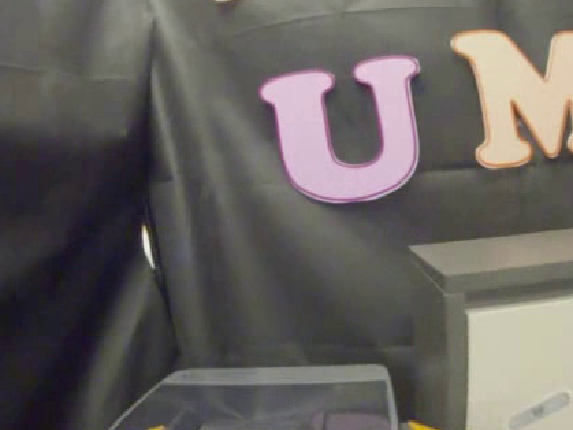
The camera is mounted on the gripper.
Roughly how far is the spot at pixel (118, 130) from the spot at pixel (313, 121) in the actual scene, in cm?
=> roughly 30.1 cm
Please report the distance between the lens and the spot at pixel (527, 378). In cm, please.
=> roughly 27.8 cm
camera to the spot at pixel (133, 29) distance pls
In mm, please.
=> roughly 634 mm
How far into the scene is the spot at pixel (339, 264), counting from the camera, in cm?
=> roughly 58.5 cm
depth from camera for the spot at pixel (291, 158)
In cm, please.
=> roughly 59.4 cm
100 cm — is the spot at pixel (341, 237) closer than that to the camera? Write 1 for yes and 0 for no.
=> 1
